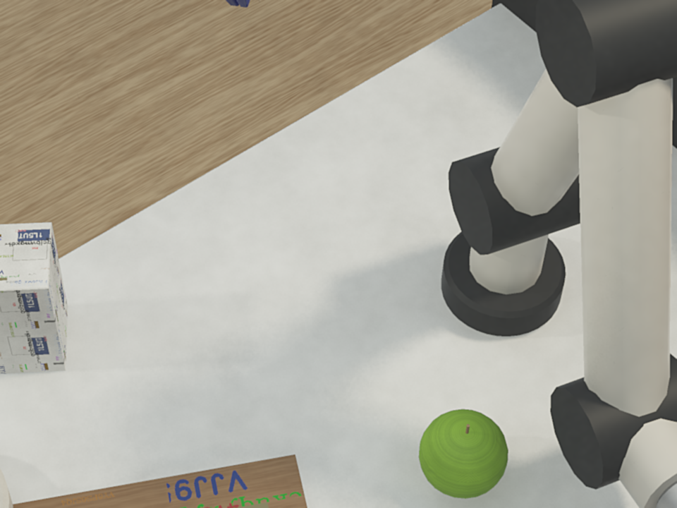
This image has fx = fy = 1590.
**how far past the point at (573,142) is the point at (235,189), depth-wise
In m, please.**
around 0.33 m

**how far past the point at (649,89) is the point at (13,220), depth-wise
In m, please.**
around 1.59 m

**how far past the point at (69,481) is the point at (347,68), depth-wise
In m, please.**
around 1.57 m

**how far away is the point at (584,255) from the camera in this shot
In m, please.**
around 1.09 m

